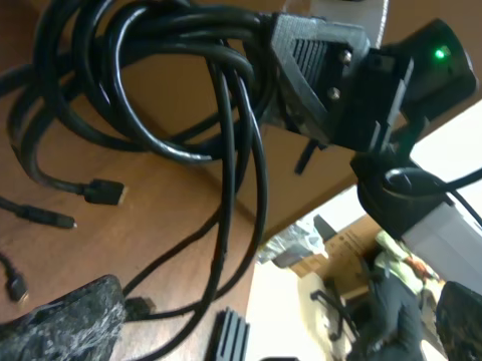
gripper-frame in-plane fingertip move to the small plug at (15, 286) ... Left: 0.310m, down: 0.198m.
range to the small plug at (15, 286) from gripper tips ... 0.422m.
